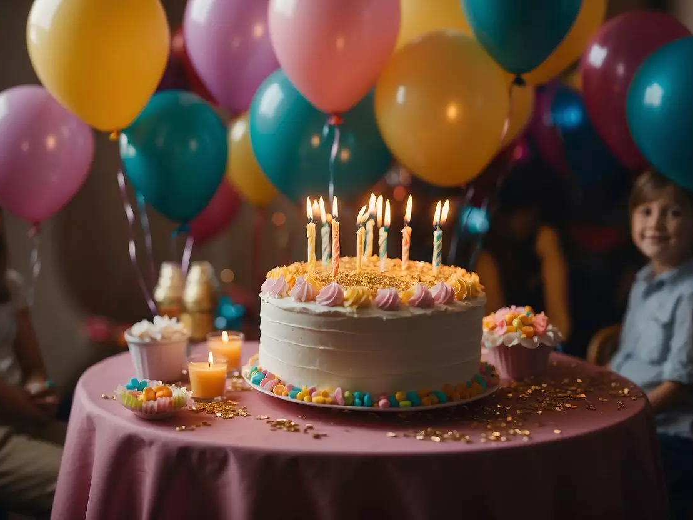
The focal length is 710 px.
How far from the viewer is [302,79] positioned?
227 cm

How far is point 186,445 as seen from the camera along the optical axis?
5.38 feet

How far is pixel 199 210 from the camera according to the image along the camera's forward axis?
8.79ft

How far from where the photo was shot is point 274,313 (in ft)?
6.36

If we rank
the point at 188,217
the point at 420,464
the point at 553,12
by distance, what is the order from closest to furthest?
the point at 420,464
the point at 553,12
the point at 188,217

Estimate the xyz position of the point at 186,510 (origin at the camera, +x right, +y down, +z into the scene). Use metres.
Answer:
(-0.37, 0.59, 1.66)

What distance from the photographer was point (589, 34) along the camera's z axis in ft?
9.35

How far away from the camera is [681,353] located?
94.3 inches

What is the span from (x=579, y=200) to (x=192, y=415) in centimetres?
286

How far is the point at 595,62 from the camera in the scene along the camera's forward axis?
2800mm

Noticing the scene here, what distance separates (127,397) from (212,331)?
1.77m

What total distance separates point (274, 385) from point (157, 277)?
2.93 metres

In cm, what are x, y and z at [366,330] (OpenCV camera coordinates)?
(5, 18, 181)

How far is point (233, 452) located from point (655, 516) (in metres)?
1.18

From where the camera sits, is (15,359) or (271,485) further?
(15,359)

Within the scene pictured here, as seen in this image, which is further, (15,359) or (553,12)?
(15,359)

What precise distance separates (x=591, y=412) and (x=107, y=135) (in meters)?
3.38

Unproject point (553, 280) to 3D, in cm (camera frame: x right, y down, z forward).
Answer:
(119, 12, 410)

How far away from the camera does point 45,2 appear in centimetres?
229

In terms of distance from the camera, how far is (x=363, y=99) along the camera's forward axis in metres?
2.61

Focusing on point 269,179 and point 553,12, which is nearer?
point 553,12

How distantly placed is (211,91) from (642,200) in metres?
1.70

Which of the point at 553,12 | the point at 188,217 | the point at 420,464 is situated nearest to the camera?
the point at 420,464
